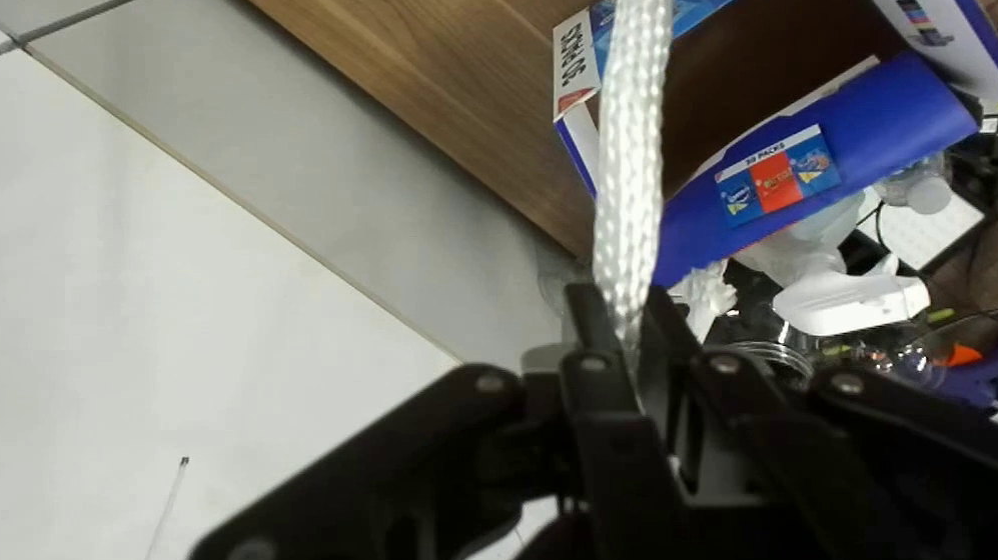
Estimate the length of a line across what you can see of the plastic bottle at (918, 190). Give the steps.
Actual size: about 4.6 cm
Edge pixels: (891, 204), (949, 175)
Size in pixels = sqrt((949 - 891)^2 + (204 - 175)^2) = 65 px
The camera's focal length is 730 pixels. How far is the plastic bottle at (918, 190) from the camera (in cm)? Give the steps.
Depth = focal length * actual size / size in pixels = 730 * 4.6 / 65 = 51.7 cm
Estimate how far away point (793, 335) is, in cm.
72.1
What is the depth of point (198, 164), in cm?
55.0
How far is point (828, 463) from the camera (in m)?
0.094
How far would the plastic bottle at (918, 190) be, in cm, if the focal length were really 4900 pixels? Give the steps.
Depth = focal length * actual size / size in pixels = 4900 * 4.6 / 65 = 346.8 cm
